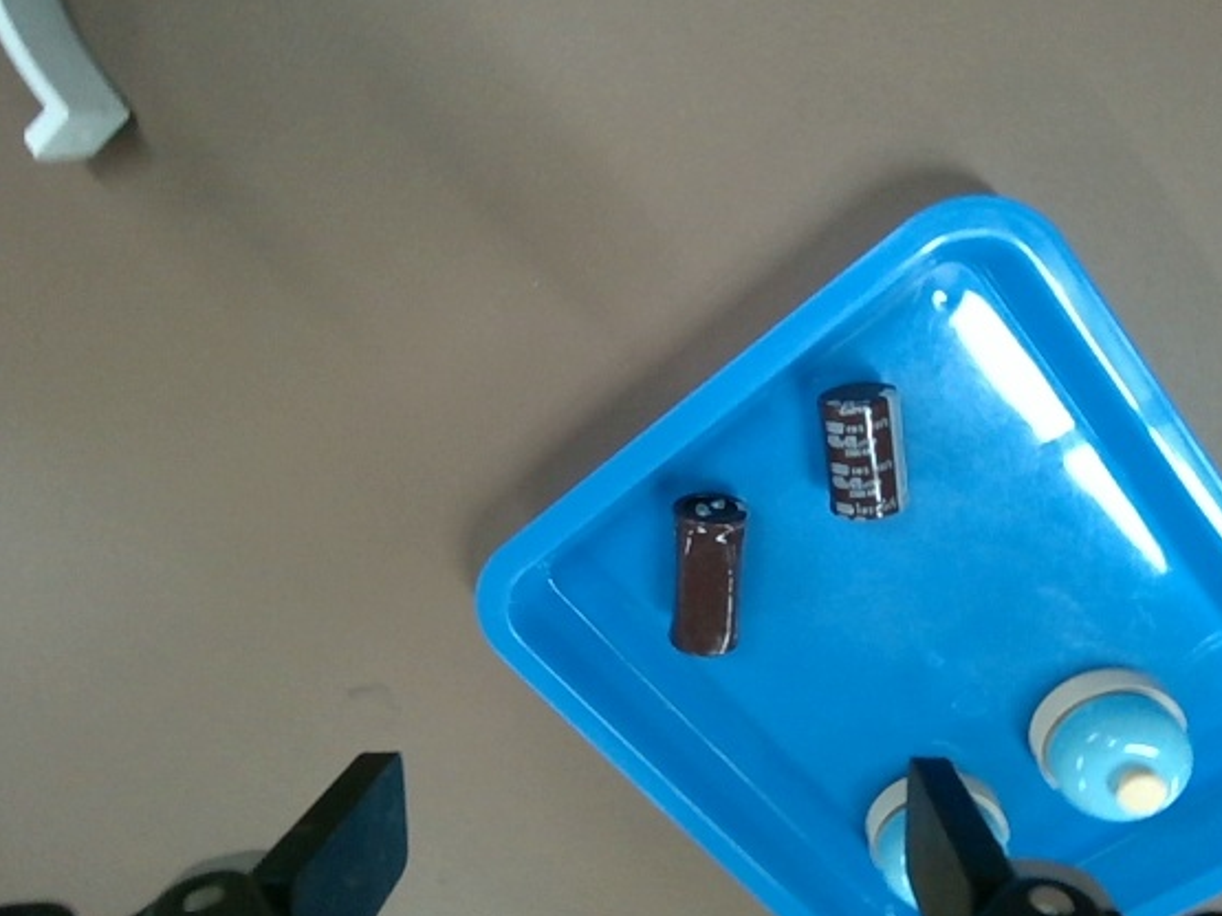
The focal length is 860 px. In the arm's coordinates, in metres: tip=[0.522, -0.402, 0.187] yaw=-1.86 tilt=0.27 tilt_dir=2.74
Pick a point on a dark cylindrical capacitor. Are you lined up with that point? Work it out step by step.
Dark cylindrical capacitor: at (710, 520)
Spot straight below the gripper: (696, 469)
Gap right in the picture ≈ 0.006 m
Gap up in the picture ≈ -0.012 m
Picture right, in the arm's axes = (cos(yaw), sin(yaw)) = (cos(-1.86), sin(-1.86)) = (-0.285, -0.958)
Picture up, in the arm's axes = (-sin(yaw), cos(yaw)) = (0.958, -0.285)
Move = gap right * picture right + gap up * picture up = 0.006 * (-0.285, -0.958) + (-0.012) * (0.958, -0.285) = (-0.013, -0.002) m
Target = tip + move = (0.522, -0.402) + (-0.013, -0.002) = (0.509, -0.404) m
Length of the move = sqrt((-0.013)^2 + (-0.002)^2) = 0.013 m
Lined up (within 0.02 m)? 0.013 < 0.02, so yes
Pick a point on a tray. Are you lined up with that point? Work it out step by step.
Tray: at (1066, 538)
Spot straight below the gripper: (696, 469)
Gap right in the picture ≈ 0.150 m
Gap up in the picture ≈ -0.031 m
Picture right, in the arm's axes = (cos(yaw), sin(yaw)) = (cos(-1.86), sin(-1.86)) = (-0.285, -0.958)
Picture up, in the arm's axes = (-sin(yaw), cos(yaw)) = (0.958, -0.285)
Move = gap right * picture right + gap up * picture up = 0.150 * (-0.285, -0.958) + (-0.031) * (0.958, -0.285) = (-0.072, -0.135) m
Target = tip + move = (0.522, -0.402) + (-0.072, -0.135) = (0.450, -0.537) m
Length of the move = sqrt((-0.072)^2 + (-0.135)^2) = 0.153 m
Lined up (within 0.02 m)? 0.153 >= 0.02, so no
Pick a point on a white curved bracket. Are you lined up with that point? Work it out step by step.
White curved bracket: at (82, 113)
Spot straight below the gripper: (696, 469)
Gap right in the picture ≈ -0.200 m
Gap up in the picture ≈ 0.136 m
Picture right, in the arm's axes = (cos(yaw), sin(yaw)) = (cos(-1.86), sin(-1.86)) = (-0.285, -0.958)
Picture up, in the arm's axes = (-sin(yaw), cos(yaw)) = (0.958, -0.285)
Move = gap right * picture right + gap up * picture up = -0.200 * (-0.285, -0.958) + 0.136 * (0.958, -0.285) = (0.187, 0.153) m
Target = tip + move = (0.522, -0.402) + (0.187, 0.153) = (0.709, -0.249) m
Length of the move = sqrt(0.187^2 + 0.153^2) = 0.242 m
Lined up (within 0.02 m)? 0.242 >= 0.02, so no
